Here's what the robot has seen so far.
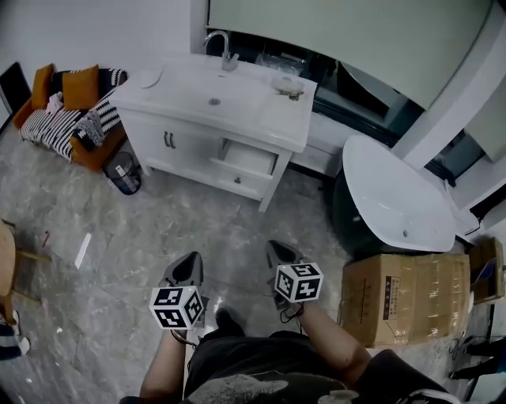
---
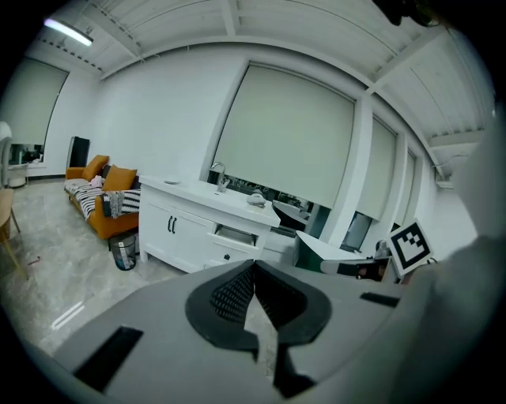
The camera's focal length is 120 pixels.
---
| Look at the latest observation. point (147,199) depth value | 725 mm |
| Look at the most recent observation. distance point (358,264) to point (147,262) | 1439 mm |
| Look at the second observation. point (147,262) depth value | 842 mm |
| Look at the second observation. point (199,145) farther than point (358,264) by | 963 mm |
